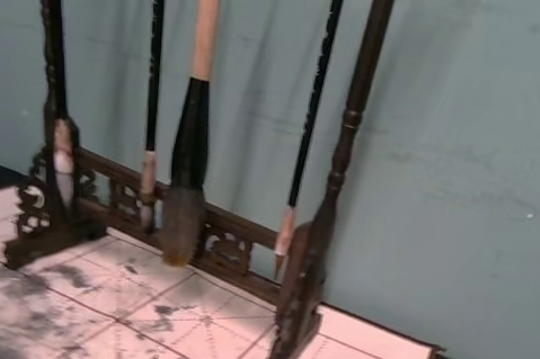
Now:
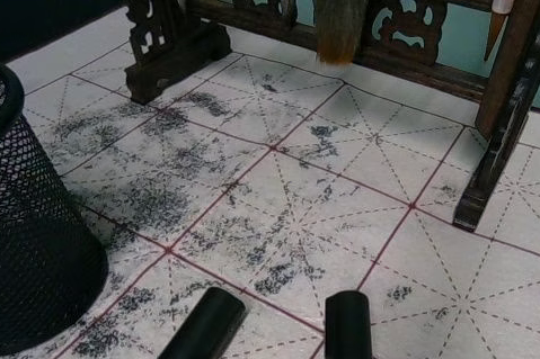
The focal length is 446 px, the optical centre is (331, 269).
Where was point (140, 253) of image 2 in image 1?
out of view
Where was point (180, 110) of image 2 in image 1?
[46, 279]
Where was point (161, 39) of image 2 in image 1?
[45, 223]
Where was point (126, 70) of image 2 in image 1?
[6, 242]
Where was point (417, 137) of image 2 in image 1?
[240, 322]
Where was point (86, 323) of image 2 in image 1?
out of view
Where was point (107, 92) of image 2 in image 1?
out of view
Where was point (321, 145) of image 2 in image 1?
[160, 321]
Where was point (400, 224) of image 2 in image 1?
out of view
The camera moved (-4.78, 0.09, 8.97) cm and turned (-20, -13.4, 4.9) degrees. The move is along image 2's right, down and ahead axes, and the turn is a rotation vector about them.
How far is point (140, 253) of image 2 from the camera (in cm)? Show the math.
Same point in image 1: out of view, so can't triangulate
Depth ≈ 23.5 cm
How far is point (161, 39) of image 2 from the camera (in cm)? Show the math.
Same point in image 1: (45, 223)
Lens distortion: small
With the camera's turn undone = (45, 223) rotated by (20, 13.4, -4.9) degrees = (149, 89)
Shift in y = 89 − 39 = 50 px
Pixels from centre = 89 − 269 = -180 px
Depth = (focal length × move down − pixels from centre × move ahead) / shift = (446 × 0.09 − (-180) × 8.97) / 50 = (40.14 − (-1614.6)) / 50 = 1654.74 / 50 = 33.1 cm
